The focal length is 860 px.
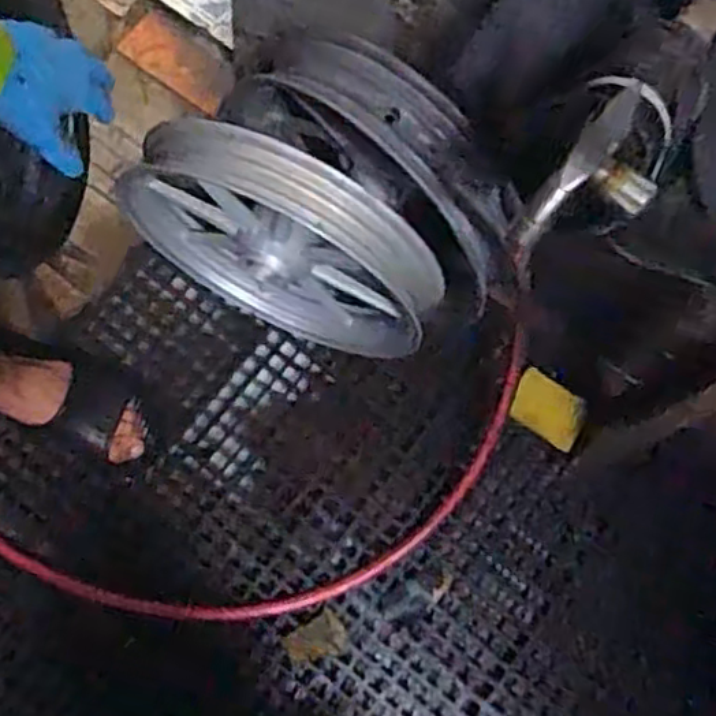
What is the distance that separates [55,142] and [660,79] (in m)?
0.44

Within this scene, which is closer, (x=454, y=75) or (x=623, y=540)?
(x=454, y=75)

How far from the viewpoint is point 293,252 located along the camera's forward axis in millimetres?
931

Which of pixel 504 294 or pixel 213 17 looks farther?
pixel 213 17

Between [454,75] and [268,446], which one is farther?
[268,446]

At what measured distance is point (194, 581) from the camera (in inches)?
42.04

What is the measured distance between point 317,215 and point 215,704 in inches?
23.92

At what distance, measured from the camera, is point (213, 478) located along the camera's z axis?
43.80 inches

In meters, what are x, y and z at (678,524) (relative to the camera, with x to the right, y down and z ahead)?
(0.375, 0.194, 1.090)

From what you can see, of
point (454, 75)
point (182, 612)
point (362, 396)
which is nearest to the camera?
point (454, 75)

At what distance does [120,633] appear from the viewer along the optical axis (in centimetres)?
103.6

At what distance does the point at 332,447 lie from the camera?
1.14 metres

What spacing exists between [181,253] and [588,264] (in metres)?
0.51

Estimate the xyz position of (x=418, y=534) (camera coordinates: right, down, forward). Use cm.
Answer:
(7.2, 21.9, 110.8)

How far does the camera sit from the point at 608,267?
1.08 metres

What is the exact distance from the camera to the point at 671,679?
1074 millimetres

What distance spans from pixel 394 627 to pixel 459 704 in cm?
11.7

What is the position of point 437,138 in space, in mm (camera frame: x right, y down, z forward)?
(75, -214, 838)

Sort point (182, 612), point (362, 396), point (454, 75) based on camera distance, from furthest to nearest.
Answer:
point (362, 396)
point (182, 612)
point (454, 75)

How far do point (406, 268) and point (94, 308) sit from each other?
19.24 inches

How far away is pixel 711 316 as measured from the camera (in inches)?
41.82

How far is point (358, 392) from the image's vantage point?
1155 mm

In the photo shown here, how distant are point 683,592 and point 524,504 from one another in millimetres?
200
